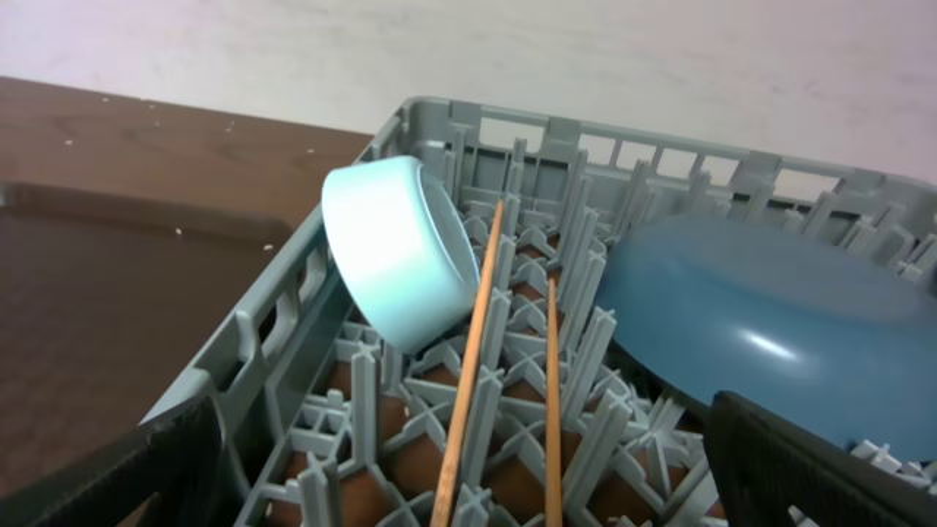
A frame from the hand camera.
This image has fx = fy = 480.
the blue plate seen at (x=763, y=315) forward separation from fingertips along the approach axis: 0.121 m
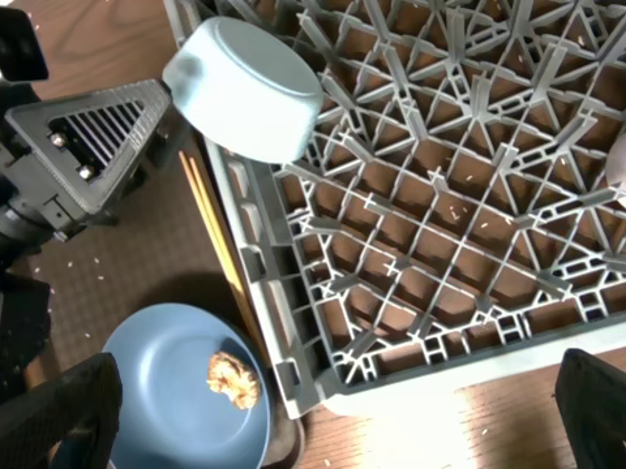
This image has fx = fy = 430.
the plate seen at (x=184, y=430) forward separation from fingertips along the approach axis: 0.252 m
